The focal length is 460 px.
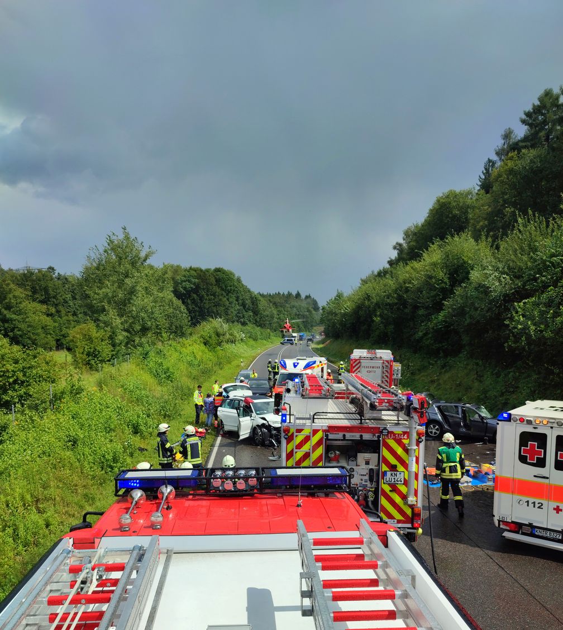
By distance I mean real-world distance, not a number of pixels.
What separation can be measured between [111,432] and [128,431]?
96 centimetres

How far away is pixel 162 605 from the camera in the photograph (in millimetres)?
2922

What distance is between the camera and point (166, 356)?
92.1 ft

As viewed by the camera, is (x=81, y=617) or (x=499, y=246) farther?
(x=499, y=246)

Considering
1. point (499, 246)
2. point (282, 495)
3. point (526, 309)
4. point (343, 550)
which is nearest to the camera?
point (343, 550)

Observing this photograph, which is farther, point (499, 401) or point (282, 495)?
point (499, 401)

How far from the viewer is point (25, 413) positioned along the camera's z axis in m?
12.9

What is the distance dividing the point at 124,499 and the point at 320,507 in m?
2.06

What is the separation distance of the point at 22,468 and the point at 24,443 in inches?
53.7

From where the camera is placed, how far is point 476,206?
154 ft

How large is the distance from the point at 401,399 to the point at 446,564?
2.97m

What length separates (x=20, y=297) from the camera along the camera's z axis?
56594 millimetres

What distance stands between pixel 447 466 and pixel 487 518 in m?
1.35

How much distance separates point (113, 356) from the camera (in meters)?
24.8

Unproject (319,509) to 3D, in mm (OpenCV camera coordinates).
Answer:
(375, 1909, 4523)

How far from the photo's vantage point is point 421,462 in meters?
7.68

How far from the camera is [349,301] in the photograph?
63031mm

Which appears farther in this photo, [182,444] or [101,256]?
[101,256]

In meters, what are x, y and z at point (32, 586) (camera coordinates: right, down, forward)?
(-1.52, 1.66, 2.82)

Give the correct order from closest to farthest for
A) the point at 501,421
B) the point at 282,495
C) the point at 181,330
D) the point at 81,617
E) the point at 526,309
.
the point at 81,617, the point at 282,495, the point at 501,421, the point at 526,309, the point at 181,330

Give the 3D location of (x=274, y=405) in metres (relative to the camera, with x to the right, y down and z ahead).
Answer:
(-0.25, 3.24, 16.55)

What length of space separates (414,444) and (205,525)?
13.7ft

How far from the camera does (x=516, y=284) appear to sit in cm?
1873
